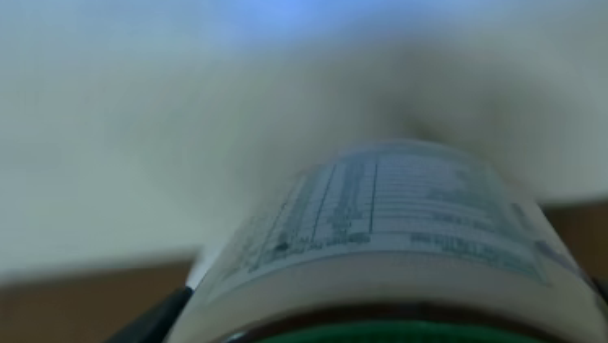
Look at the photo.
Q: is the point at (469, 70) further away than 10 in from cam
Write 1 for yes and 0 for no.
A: 0
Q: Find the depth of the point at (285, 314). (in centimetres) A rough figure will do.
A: 6 cm.
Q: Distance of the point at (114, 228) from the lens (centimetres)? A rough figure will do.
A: 24 cm.
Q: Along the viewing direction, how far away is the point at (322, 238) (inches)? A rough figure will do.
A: 3 in.
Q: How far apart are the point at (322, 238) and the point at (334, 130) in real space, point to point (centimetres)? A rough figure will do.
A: 11 cm.
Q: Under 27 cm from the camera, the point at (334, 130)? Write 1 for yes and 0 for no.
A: 1
